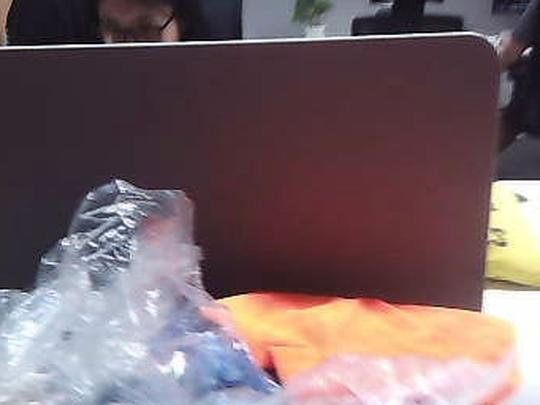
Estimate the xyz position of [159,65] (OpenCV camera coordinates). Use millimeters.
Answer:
(-111, -136, 730)

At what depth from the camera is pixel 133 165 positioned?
0.769 m

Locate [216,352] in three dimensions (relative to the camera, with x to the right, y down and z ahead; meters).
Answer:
(-0.041, 0.114, 0.539)

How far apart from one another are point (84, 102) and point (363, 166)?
295 millimetres

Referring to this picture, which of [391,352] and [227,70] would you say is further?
[227,70]

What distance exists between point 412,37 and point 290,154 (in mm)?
160

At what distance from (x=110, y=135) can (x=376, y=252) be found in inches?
12.06

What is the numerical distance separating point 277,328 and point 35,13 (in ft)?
8.236

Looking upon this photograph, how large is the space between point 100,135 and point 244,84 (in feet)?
0.540

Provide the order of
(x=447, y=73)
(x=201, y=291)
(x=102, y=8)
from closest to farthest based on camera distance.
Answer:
(x=201, y=291) < (x=447, y=73) < (x=102, y=8)

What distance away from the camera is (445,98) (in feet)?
2.317

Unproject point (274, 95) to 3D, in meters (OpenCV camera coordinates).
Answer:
(0.004, -0.105, 0.725)

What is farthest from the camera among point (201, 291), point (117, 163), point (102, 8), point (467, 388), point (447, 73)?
point (102, 8)

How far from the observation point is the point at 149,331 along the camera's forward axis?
1.697 ft

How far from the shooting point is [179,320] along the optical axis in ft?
1.798

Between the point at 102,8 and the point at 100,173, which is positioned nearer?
the point at 100,173

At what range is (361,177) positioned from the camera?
73.8 cm

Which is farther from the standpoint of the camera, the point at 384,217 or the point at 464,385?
the point at 384,217

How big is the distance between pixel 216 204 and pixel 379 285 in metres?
0.195

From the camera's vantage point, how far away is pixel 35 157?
781mm

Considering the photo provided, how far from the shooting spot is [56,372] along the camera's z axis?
0.502m

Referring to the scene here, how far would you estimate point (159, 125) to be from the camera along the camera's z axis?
2.463 ft

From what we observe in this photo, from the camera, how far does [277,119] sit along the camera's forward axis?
731mm
